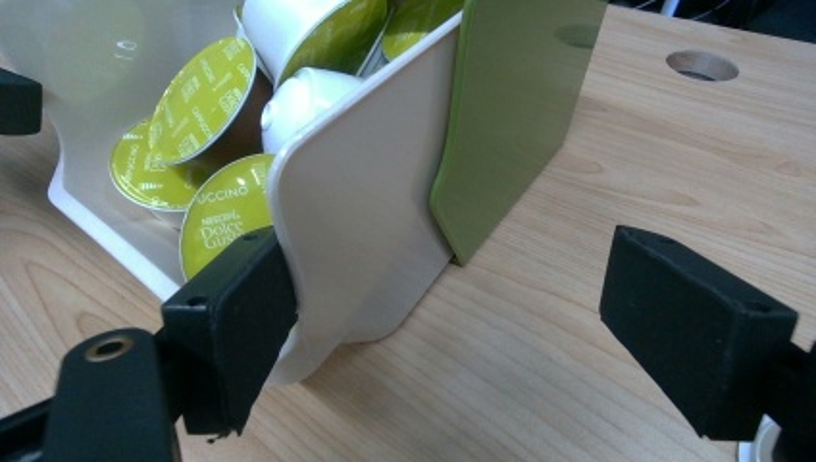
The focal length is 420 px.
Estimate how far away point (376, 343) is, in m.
0.172
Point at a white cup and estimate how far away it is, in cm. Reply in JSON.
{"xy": [316, 87], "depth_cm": 12.8}
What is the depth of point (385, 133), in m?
0.100
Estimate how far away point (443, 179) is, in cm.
13.0
